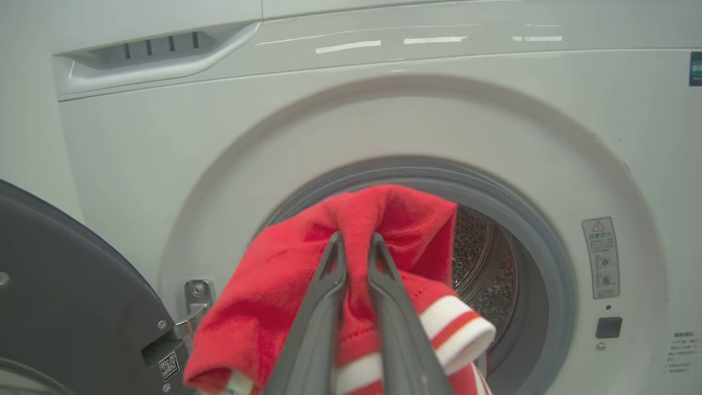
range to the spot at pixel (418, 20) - 197 mm
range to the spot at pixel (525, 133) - 213 mm
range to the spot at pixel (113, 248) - 203 mm
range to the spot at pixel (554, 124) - 205 mm
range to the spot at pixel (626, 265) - 230 mm
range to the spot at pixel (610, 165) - 209 mm
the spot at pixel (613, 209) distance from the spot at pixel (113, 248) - 411 mm
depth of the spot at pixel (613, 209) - 221 mm
